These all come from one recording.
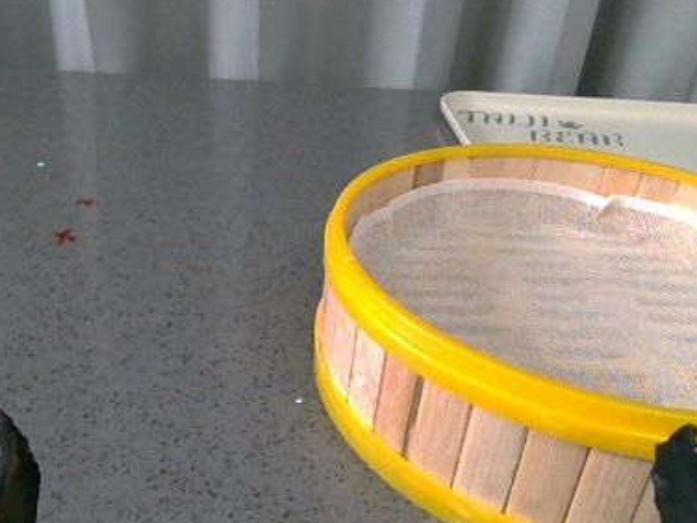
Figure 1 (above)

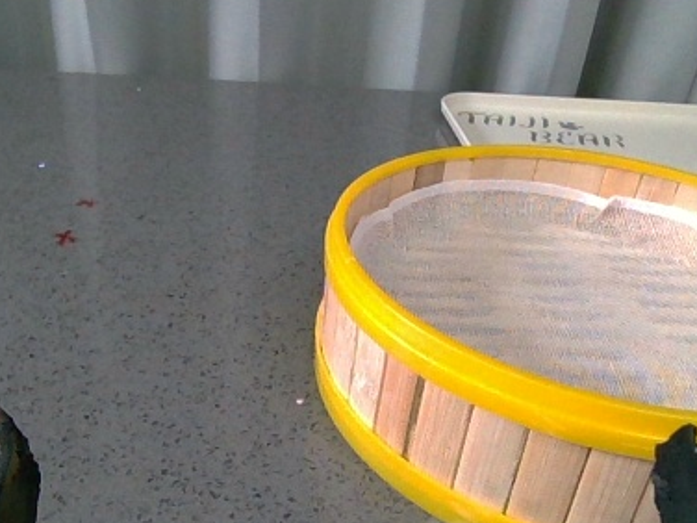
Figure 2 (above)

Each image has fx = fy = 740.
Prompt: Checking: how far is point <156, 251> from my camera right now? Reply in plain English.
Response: Somewhere near 40.0 centimetres.

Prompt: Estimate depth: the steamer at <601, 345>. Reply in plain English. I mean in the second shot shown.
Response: 30.8 centimetres.

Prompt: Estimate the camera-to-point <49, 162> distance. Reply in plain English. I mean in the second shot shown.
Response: About 50.8 centimetres from the camera.

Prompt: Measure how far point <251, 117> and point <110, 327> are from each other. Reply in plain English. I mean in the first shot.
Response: About 33.8 centimetres, straight-line.

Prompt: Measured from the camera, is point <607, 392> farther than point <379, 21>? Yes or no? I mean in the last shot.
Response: No

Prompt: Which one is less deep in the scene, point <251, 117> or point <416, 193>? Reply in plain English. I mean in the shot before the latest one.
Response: Point <416, 193>, I think.

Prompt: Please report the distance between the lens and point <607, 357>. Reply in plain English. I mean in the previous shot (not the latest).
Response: The depth is 29.9 centimetres.

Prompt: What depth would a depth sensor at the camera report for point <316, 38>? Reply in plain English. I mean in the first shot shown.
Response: I'd estimate 72.1 centimetres.

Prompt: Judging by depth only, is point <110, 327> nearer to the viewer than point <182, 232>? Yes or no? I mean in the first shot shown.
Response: Yes

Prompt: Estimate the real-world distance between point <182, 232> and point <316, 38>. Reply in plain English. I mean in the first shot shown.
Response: Approximately 36.5 centimetres.

